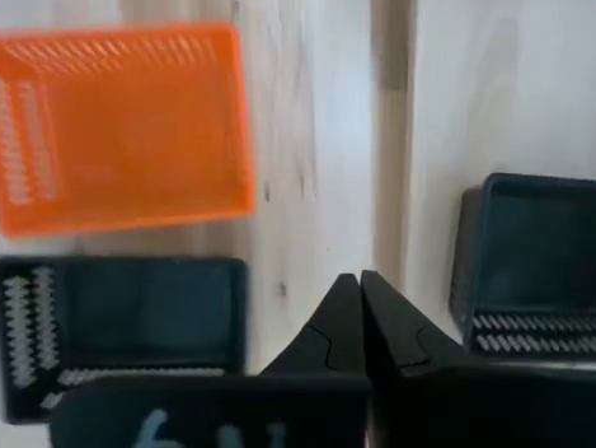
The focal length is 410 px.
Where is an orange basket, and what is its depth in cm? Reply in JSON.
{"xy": [109, 108], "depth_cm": 28.6}
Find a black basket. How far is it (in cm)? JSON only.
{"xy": [104, 316], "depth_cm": 31.3}
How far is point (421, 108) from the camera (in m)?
0.279
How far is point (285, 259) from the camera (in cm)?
32.2
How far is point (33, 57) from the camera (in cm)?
25.8
